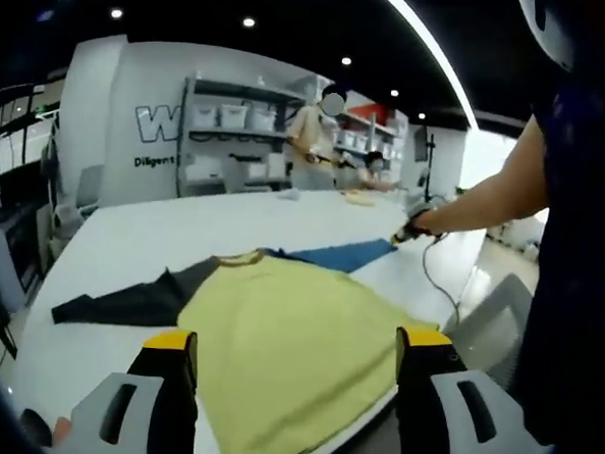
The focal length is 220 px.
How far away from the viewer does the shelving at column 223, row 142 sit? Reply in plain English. Looks like 258.4 centimetres.
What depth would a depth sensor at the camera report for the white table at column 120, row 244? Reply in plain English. It's 45.5 centimetres away.
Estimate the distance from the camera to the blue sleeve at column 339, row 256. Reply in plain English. Approximately 55.6 centimetres.
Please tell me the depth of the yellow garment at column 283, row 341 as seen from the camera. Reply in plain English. 27.2 centimetres or so.
